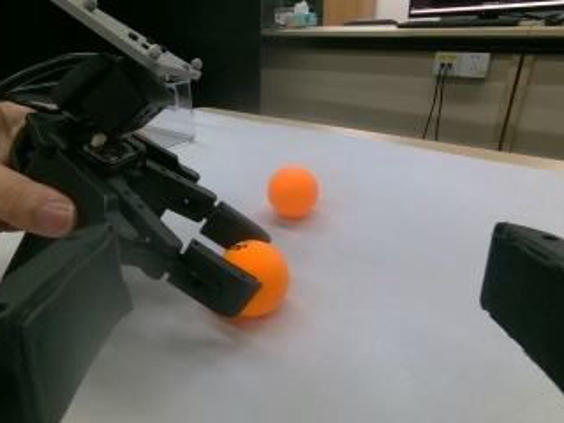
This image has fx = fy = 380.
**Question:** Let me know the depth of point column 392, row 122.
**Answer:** 1581 millimeters

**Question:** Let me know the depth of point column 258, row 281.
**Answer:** 186 millimeters

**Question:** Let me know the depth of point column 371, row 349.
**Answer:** 187 millimeters

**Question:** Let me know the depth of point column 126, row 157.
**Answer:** 197 millimeters

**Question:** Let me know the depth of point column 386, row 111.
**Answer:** 1577 millimeters

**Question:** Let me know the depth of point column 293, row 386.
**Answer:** 169 millimeters

